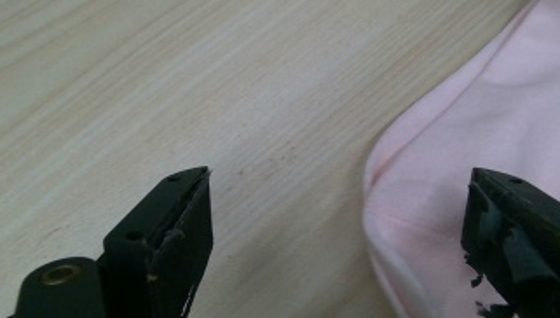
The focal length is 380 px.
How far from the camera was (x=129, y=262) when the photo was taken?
2.63 inches

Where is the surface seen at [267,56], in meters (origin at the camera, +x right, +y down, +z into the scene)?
(-0.005, -0.040, 0.152)

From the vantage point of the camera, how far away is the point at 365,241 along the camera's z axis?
4.77 inches

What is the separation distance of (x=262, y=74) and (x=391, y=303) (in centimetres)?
9.5

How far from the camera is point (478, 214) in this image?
8.9 cm

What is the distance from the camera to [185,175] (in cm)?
9.4

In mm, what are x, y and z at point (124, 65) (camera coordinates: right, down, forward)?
(-61, -37, 155)

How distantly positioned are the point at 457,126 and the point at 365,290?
65 mm

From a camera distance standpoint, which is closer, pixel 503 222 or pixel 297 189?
pixel 503 222

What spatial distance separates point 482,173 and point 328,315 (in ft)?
0.204

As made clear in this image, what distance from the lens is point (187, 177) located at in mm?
93

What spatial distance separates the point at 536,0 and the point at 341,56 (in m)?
0.086

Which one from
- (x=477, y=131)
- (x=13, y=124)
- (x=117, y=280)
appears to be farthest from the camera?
(x=13, y=124)

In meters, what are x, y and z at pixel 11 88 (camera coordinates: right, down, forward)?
(-0.104, -0.027, 0.155)

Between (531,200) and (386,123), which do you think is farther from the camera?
(386,123)

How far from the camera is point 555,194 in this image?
10.7cm

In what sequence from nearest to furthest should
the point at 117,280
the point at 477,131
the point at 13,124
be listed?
the point at 117,280
the point at 477,131
the point at 13,124

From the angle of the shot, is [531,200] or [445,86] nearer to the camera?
[531,200]

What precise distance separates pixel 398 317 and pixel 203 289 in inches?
2.45

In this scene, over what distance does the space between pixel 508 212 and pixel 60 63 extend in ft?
0.544

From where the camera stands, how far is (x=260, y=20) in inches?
6.24

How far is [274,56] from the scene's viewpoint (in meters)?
0.151

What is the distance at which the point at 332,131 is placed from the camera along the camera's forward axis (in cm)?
13.8
